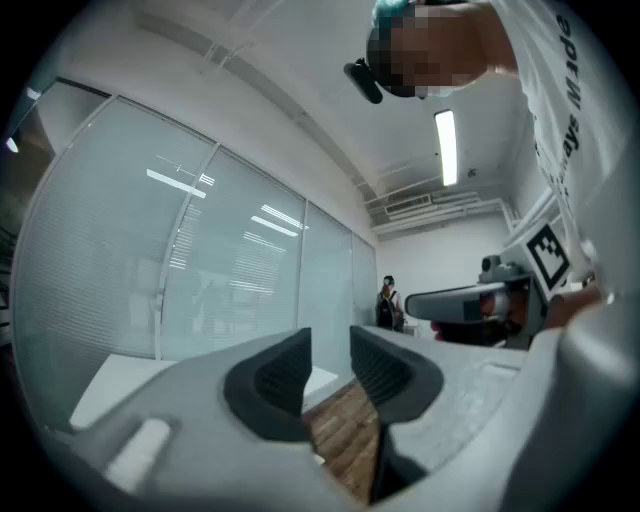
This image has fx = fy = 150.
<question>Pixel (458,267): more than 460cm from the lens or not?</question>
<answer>No.</answer>
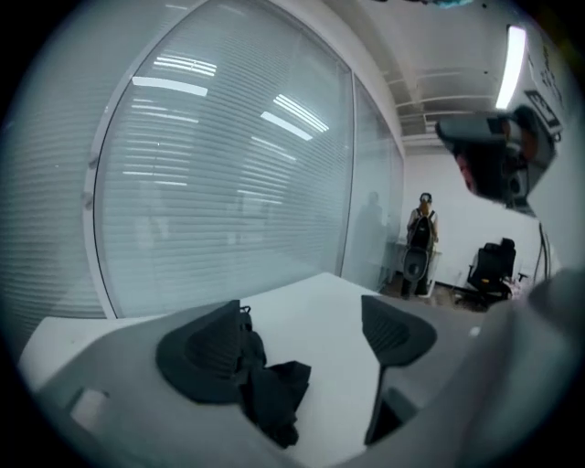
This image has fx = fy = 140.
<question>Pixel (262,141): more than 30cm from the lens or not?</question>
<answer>Yes.</answer>
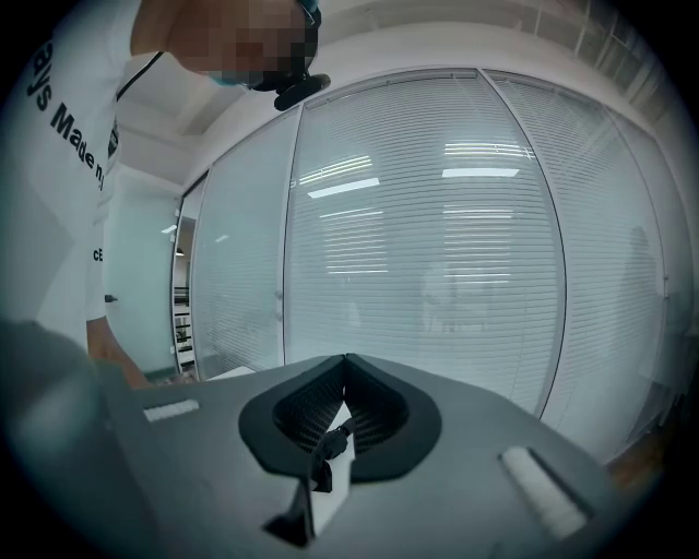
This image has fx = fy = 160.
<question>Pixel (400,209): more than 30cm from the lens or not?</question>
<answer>Yes.</answer>
